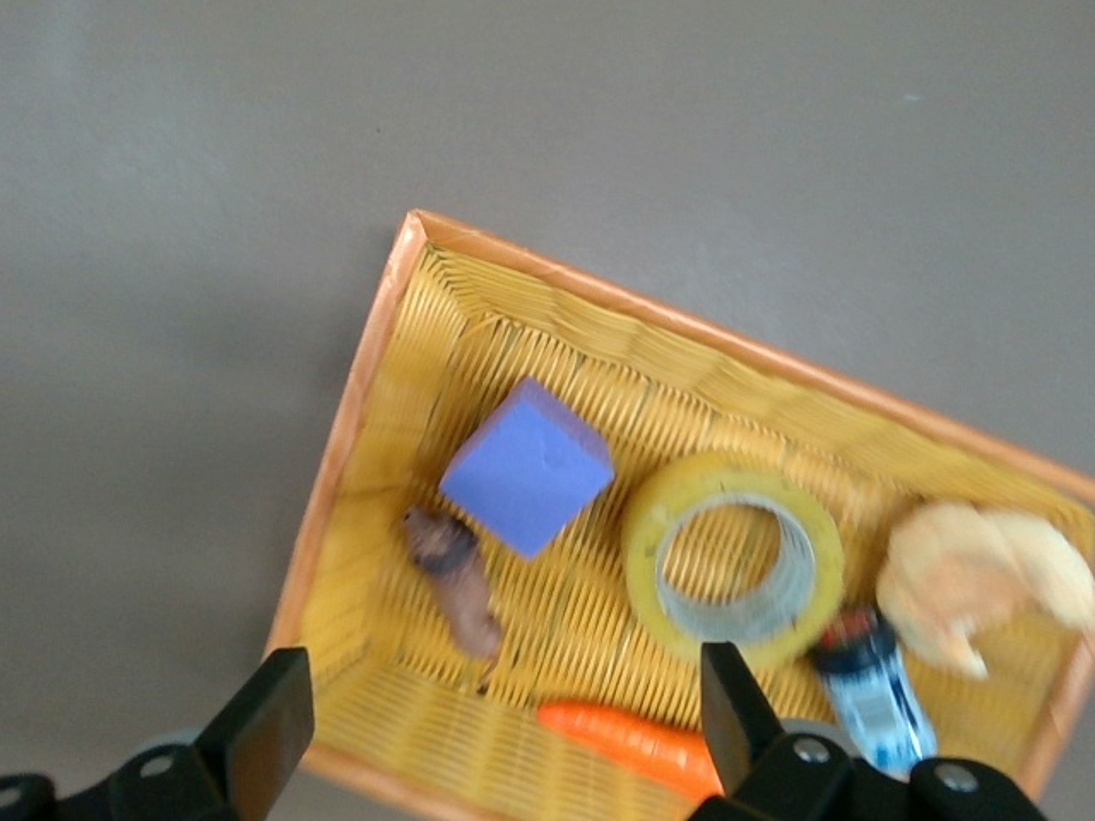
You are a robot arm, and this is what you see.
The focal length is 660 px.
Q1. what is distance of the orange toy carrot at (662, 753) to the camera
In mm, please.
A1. Maybe 379 mm.

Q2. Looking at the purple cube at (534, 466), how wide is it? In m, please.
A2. Maybe 0.072 m.

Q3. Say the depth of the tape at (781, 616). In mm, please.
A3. 356 mm or so.

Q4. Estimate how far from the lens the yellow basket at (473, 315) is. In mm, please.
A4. I'd say 356 mm.

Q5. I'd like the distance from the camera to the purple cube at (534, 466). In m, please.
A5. The purple cube at (534, 466) sits about 0.316 m away.

